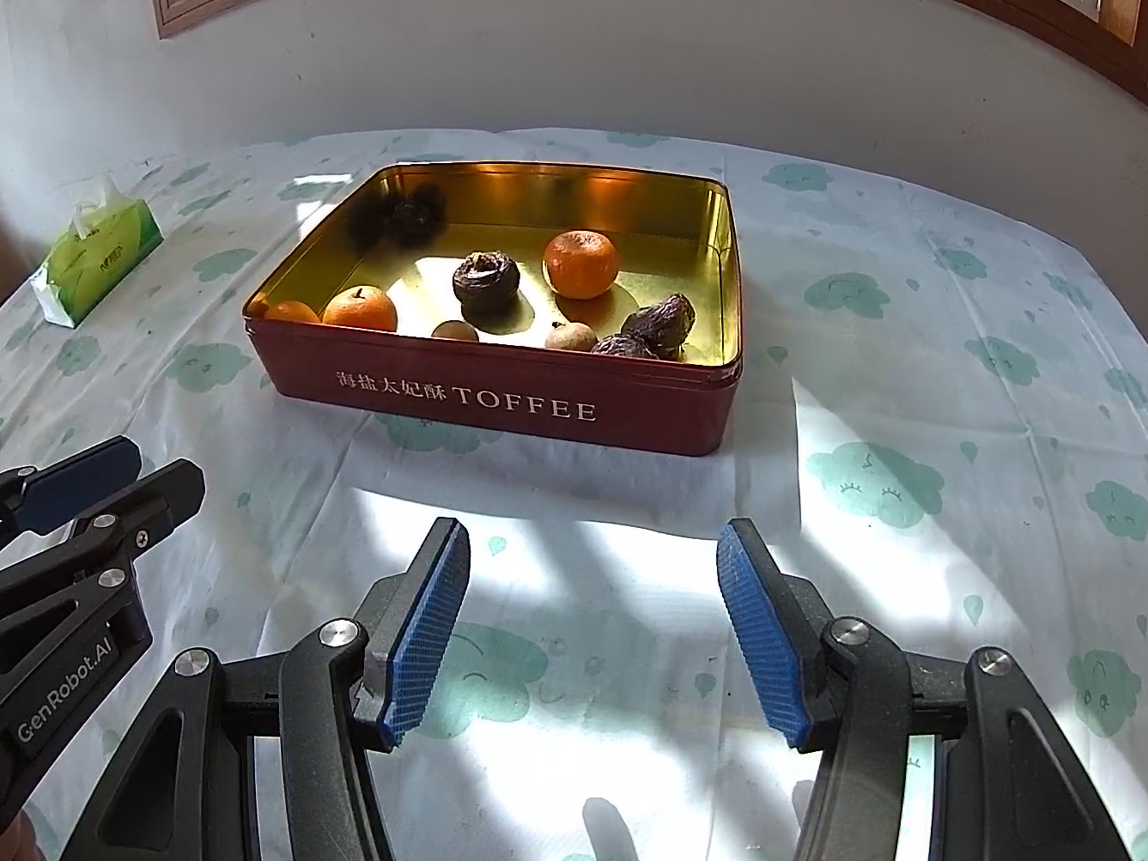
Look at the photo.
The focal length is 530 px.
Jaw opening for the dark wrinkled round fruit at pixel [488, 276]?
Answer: 3.6 centimeters
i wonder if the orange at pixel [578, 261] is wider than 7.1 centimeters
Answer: No
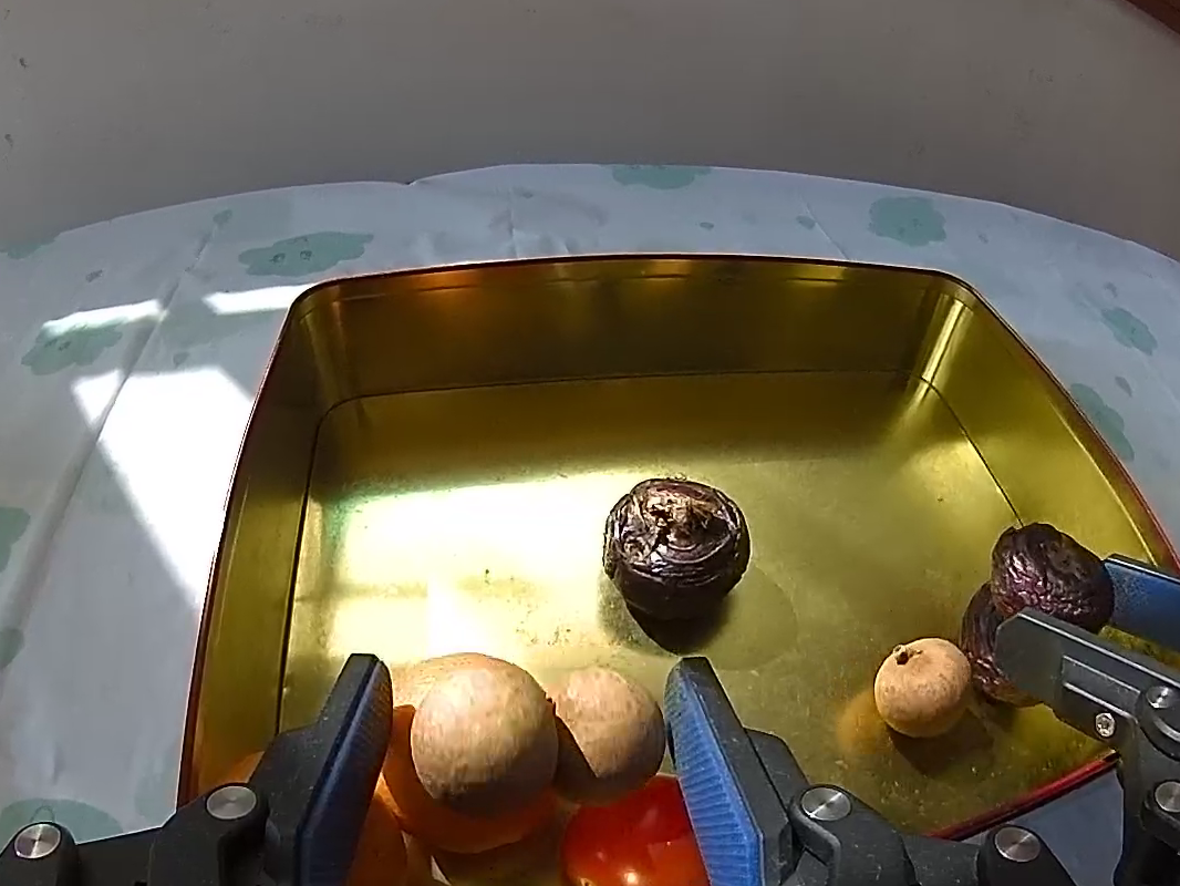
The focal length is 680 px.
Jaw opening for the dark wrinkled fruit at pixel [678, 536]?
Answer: 3.6 centimeters
